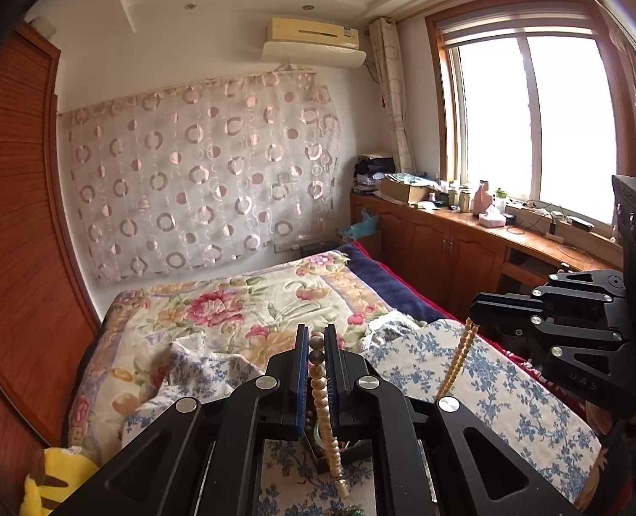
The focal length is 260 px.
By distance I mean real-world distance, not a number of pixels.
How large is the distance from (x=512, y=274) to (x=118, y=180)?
103.57 inches

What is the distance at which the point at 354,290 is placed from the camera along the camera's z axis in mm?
1208

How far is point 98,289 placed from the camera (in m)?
1.601

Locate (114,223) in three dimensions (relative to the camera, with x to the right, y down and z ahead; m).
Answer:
(-1.580, -0.291, 1.547)

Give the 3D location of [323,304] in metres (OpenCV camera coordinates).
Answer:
(0.022, 0.202, 1.109)

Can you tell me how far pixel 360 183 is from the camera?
2.237m

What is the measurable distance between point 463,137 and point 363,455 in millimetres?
2131

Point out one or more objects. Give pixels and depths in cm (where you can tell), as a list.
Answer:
- blue-flowered cloth (485, 386): 33.1 cm
- yellow plush toy (52, 482)
- flowered quilt (233, 302): 115.6 cm
- long pearl necklace (319, 386)
- cluttered wooden cabinet (443, 243): 148.5 cm
- wooden wardrobe (19, 234)

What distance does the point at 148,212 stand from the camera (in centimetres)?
165.7

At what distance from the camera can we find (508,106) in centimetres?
117.6

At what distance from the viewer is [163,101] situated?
142.0cm

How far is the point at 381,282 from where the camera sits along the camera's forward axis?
124.7 centimetres

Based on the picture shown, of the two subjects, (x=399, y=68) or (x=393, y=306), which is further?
(x=399, y=68)

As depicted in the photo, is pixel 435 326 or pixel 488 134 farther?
pixel 488 134

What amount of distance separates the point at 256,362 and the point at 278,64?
2160 mm

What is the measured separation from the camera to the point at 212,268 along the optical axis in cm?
203.1

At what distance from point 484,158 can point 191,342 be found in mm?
2139

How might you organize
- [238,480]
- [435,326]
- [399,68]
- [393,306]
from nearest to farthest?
[238,480] < [435,326] < [393,306] < [399,68]
